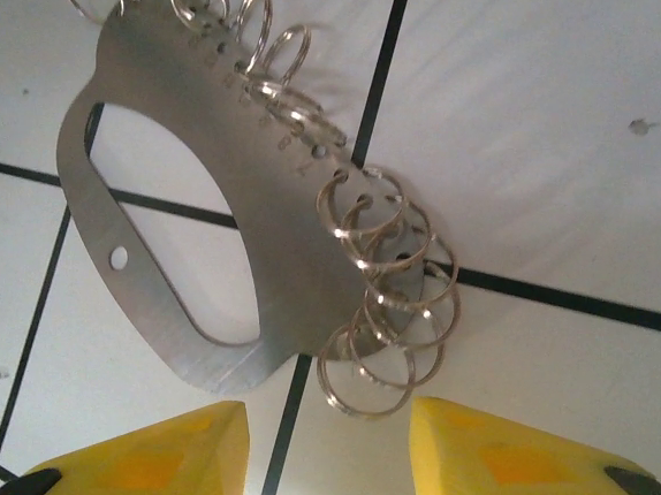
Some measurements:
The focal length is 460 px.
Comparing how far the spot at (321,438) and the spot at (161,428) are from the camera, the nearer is the spot at (161,428).
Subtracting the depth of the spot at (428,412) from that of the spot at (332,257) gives 39 mm.
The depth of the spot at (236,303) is 129 mm.
